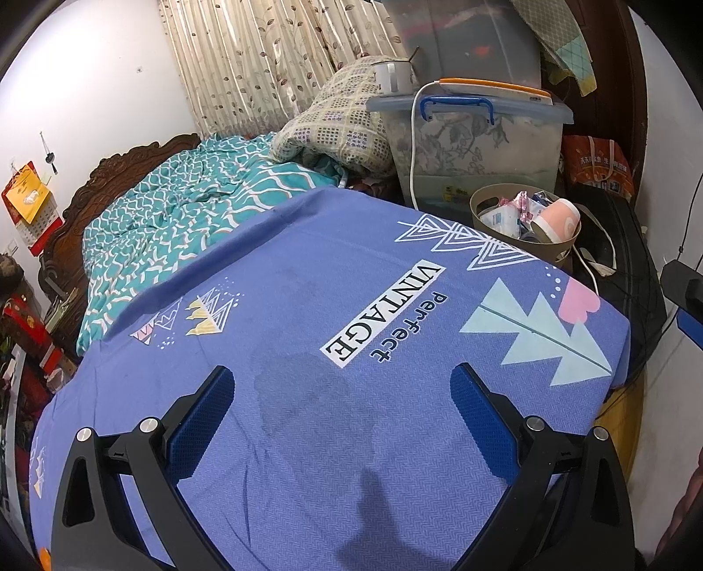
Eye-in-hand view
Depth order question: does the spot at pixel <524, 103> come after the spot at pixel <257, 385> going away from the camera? yes
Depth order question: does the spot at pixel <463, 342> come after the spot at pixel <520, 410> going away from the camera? yes
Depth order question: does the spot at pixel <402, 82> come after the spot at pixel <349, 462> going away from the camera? yes
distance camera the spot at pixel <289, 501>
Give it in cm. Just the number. 16.3
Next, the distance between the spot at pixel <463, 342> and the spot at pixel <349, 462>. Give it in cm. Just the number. 14.6
